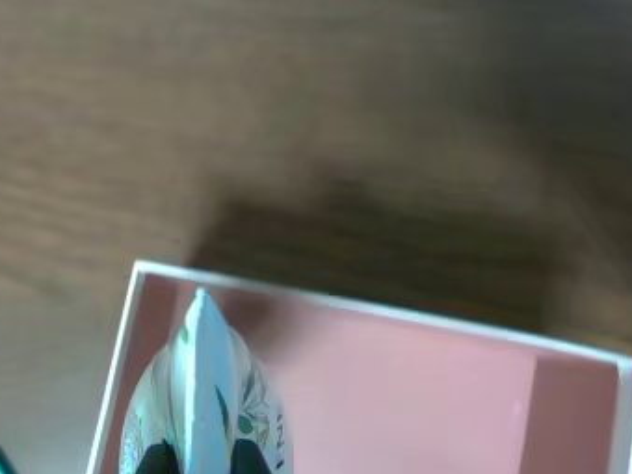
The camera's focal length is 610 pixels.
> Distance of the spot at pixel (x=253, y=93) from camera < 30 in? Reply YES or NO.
YES
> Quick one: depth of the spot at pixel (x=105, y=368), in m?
around 0.312 m
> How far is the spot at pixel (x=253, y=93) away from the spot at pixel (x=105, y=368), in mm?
around 174 mm
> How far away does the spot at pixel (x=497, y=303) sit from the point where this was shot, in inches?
around 13.0 in
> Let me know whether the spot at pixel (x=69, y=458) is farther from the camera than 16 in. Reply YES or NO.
NO
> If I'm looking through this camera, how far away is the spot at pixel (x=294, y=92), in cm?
around 34.5 cm
